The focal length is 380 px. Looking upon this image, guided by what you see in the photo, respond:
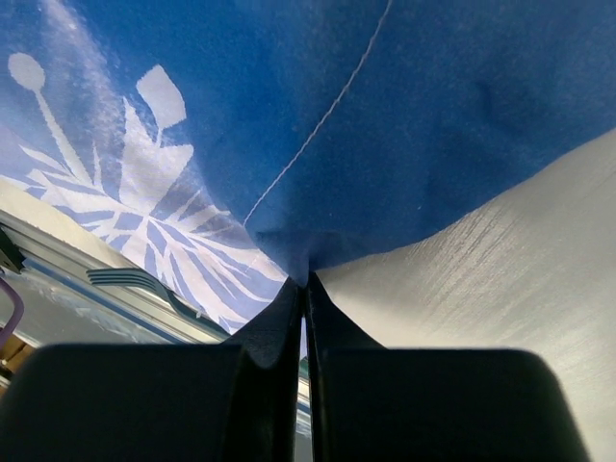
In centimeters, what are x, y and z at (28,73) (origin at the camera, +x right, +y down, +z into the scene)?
(-8.7, -4.8, 11.5)

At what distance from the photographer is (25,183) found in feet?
0.583

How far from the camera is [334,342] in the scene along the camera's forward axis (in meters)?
0.078

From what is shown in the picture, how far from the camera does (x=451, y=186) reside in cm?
9.1

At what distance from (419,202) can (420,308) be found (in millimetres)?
48

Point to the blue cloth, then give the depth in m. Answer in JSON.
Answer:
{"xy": [385, 116], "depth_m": 0.084}

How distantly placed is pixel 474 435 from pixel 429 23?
6.6 cm

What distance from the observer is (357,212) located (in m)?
0.106

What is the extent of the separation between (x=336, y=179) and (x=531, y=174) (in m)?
0.046

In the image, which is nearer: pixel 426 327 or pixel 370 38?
pixel 370 38

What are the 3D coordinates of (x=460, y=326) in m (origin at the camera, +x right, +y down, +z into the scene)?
(0.052, 0.033, 0.128)

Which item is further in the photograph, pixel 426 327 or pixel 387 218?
pixel 426 327

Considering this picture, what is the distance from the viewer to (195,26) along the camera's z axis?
0.280 feet

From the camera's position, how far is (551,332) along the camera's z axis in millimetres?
112

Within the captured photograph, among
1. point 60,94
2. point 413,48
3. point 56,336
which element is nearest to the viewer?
point 413,48

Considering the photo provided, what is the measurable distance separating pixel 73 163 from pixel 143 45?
75mm

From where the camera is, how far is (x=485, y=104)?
7.5cm

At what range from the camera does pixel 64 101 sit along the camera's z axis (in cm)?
12.1
